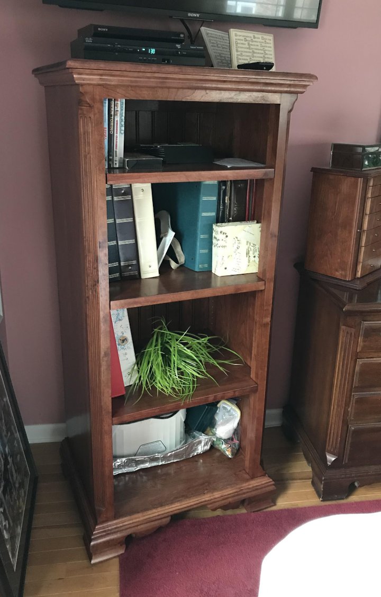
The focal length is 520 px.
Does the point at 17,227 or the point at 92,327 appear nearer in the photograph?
the point at 92,327

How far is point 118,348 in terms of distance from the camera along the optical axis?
4.99 feet

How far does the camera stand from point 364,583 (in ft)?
2.90

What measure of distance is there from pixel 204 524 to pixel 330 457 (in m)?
0.47

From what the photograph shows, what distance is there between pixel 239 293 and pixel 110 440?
0.60m

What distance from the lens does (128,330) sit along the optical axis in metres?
1.54

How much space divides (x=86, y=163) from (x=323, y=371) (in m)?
1.05

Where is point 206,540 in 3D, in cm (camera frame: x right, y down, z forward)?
(5, 74, 159)

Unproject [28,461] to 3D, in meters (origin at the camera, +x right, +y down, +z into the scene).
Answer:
(-0.54, 0.54, 1.74)

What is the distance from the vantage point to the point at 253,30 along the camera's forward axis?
1702 mm

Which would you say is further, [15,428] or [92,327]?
[15,428]

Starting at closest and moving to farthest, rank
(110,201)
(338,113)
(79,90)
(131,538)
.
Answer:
(79,90) < (110,201) < (131,538) < (338,113)

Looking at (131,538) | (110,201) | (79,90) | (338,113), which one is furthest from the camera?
(338,113)

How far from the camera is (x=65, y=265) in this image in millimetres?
1524

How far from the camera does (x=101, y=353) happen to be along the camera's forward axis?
1.33 m

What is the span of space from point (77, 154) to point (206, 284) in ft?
1.58

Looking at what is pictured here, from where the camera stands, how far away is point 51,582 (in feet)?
4.71

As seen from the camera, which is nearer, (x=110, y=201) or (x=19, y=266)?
(x=110, y=201)

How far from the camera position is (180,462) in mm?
1747

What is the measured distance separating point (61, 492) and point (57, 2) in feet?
4.93

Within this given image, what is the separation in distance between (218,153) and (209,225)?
0.31 meters

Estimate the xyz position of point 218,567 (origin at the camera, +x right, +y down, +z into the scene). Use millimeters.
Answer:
(80, 775, 1504)

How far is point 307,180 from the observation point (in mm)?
1938
